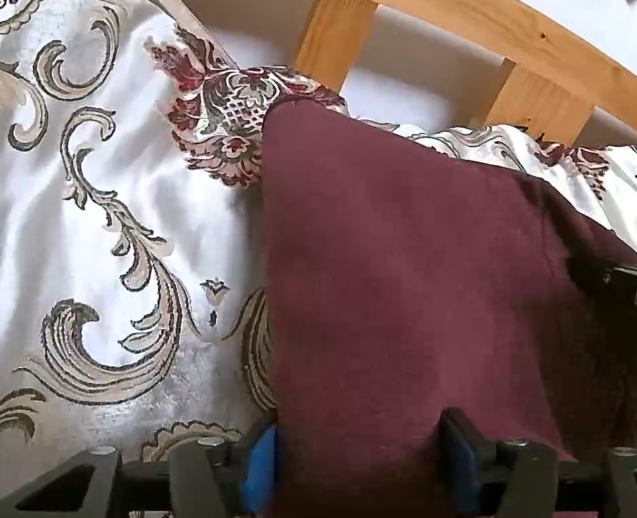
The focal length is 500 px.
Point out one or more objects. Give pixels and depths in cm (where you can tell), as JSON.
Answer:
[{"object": "bedspread", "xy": [24, 206], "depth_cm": 21.4}, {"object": "maroon cloth", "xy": [425, 275]}]

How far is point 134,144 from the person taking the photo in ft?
0.918

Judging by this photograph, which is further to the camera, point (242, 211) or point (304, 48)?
point (304, 48)

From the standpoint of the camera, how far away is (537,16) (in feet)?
1.264

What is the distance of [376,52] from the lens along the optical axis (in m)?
0.413

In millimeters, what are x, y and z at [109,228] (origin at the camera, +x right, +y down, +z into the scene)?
(-103, -16, 233)

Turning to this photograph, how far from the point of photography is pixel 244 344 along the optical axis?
230mm

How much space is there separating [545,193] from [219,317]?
19.8cm

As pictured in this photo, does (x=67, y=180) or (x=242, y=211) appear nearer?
(x=67, y=180)

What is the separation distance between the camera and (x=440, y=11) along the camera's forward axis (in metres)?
0.373

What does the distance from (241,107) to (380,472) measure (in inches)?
10.72

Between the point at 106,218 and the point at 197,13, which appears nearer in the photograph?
the point at 106,218

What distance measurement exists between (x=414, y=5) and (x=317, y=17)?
0.258ft

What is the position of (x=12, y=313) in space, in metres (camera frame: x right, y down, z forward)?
(-0.129, 0.020, 0.183)

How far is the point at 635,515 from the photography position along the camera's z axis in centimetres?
6.0

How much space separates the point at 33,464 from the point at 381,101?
40.3cm

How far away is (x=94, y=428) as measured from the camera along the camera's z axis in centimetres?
16.8

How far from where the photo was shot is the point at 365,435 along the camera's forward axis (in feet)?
0.447
